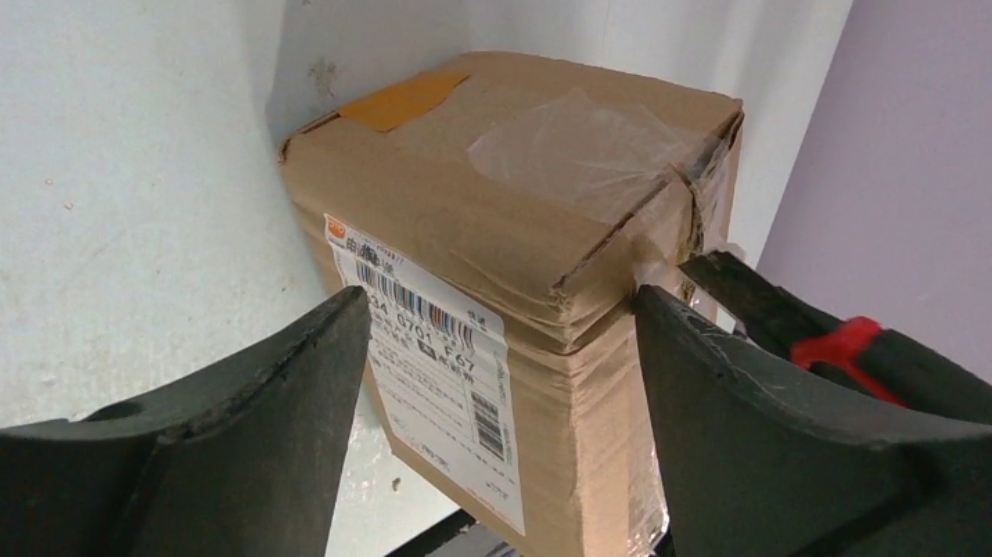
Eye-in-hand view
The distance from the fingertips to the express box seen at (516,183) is 3.1cm.
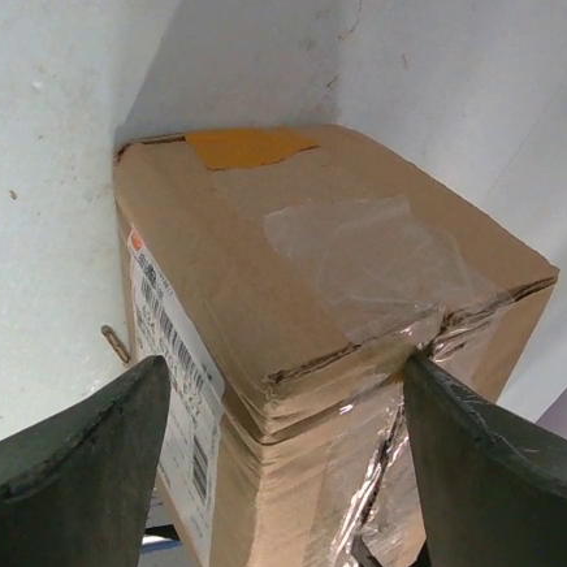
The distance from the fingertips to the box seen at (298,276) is 2.5cm.
